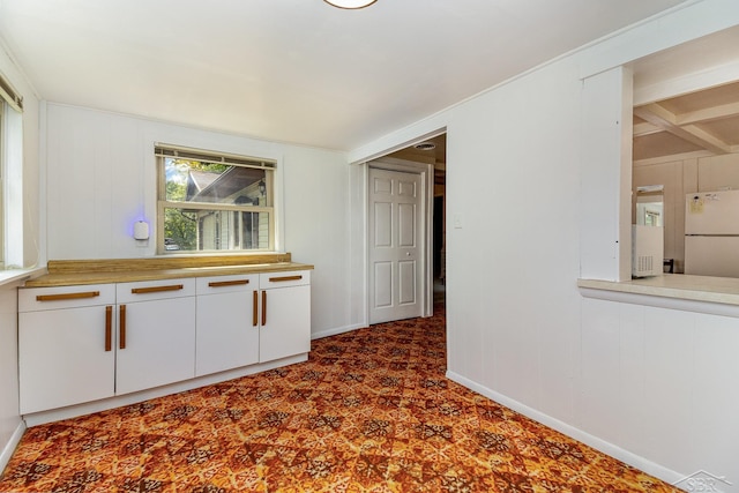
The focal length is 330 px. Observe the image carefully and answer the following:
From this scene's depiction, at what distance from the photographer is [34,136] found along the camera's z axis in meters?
2.33

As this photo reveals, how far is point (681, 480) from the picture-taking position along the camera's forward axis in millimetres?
1498

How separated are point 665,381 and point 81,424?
131 inches

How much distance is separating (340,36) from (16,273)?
2258 millimetres

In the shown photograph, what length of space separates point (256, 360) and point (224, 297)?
63 cm

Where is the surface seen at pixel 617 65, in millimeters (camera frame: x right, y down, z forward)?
(1281, -938, 1688)

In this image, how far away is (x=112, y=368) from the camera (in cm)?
222

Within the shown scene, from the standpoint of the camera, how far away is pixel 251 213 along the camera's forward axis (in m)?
3.55

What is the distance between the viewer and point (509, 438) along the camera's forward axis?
188cm

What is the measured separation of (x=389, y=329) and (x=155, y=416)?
8.49 ft

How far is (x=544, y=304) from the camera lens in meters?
2.03

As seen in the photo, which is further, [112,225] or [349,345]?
[349,345]

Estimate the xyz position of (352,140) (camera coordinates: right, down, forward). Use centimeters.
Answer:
(-18, -116, 357)

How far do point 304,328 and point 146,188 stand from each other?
6.18 ft

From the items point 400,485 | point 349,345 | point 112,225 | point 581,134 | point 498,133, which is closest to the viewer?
point 400,485

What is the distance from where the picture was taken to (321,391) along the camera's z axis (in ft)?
8.18

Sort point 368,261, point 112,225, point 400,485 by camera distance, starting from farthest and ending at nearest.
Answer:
point 368,261, point 112,225, point 400,485

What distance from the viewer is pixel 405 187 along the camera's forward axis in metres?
4.59

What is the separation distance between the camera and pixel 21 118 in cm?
207

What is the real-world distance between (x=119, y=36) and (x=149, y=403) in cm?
234

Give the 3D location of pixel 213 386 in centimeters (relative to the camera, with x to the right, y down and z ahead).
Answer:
(-126, 113, 263)

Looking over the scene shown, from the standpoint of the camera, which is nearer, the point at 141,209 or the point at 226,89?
the point at 226,89

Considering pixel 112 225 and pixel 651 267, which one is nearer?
pixel 651 267
